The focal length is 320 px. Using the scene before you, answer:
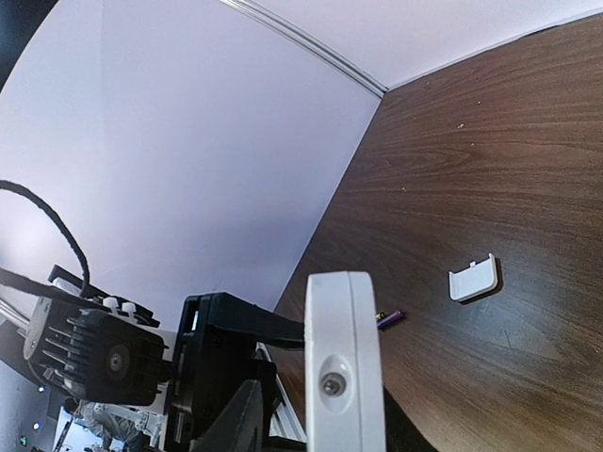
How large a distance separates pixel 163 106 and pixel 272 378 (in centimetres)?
69.5

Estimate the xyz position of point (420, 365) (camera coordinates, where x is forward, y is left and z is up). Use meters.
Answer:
(0.310, -0.125, -0.154)

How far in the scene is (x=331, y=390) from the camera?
2.38 inches

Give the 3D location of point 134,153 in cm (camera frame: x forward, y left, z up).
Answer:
(67.0, 40.6, 16.8)

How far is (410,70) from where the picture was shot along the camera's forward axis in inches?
26.87

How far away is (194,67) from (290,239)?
1.627ft

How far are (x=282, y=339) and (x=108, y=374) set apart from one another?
0.263 ft

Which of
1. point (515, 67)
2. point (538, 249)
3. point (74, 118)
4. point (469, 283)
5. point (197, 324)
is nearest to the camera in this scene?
point (197, 324)

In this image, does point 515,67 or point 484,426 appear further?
point 515,67

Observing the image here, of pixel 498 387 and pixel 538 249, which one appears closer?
pixel 498 387

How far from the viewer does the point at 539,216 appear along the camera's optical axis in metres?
0.26

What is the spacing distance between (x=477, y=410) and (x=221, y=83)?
0.79 m

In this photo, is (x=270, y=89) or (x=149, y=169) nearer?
(x=149, y=169)

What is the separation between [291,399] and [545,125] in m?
0.55

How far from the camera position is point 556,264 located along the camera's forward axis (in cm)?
22.3

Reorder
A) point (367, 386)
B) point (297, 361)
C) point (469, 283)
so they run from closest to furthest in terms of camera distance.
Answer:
point (367, 386) → point (469, 283) → point (297, 361)

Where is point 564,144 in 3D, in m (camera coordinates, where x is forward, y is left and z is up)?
(0.254, -0.274, 0.084)

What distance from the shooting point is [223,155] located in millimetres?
733

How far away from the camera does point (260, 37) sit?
0.73 metres

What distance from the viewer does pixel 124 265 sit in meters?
0.69

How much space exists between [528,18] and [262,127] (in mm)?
620

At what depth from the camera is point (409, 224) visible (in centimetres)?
45.2

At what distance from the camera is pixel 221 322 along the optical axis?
0.508 ft
